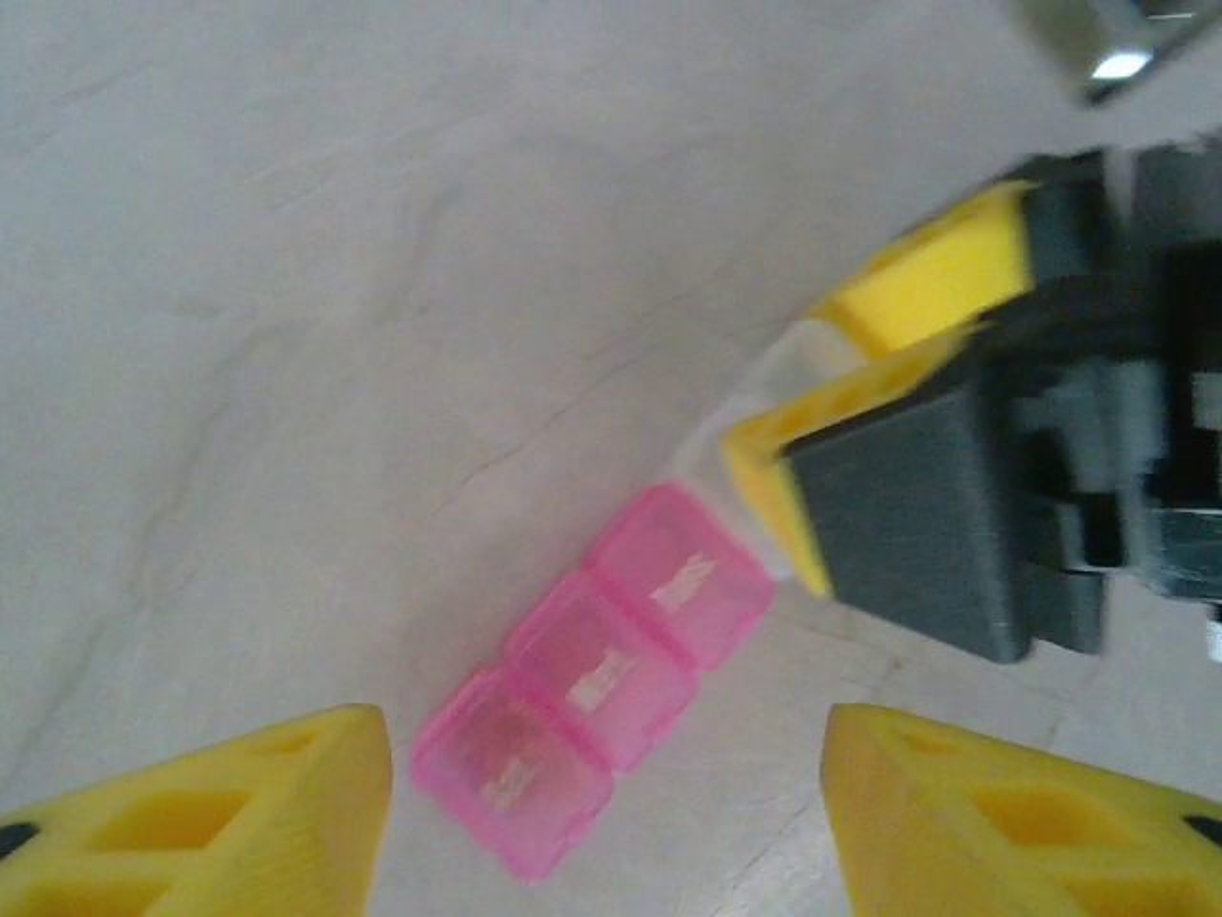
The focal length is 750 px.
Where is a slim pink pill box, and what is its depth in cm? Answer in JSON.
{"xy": [587, 660], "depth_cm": 16.3}
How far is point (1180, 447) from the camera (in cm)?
10.7
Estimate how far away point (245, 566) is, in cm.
17.1
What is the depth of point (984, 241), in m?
0.166
